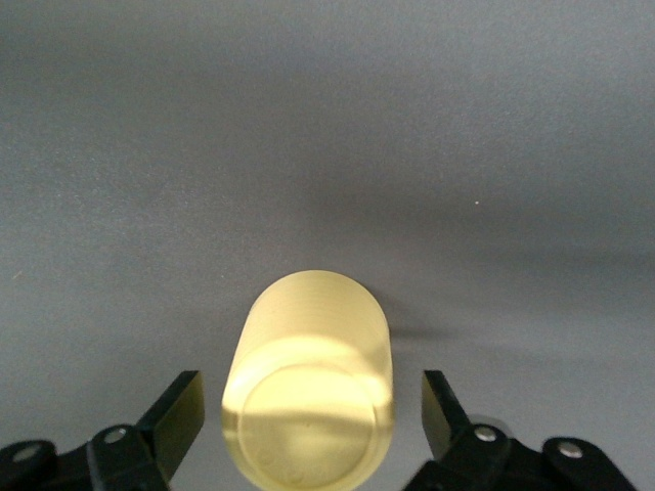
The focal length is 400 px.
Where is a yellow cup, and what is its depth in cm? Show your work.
Pixel: (308, 396)
Edge pixels: (227, 381), (391, 381)
Apparent span = 391 − 227 = 164 px
Actual span ≈ 5.5 cm
Depth = focal length × actual span / apparent span = 400 × 5.5 / 164 = 13.4 cm
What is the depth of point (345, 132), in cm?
20.3
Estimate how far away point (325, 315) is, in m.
0.146
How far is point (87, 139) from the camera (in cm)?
20.1
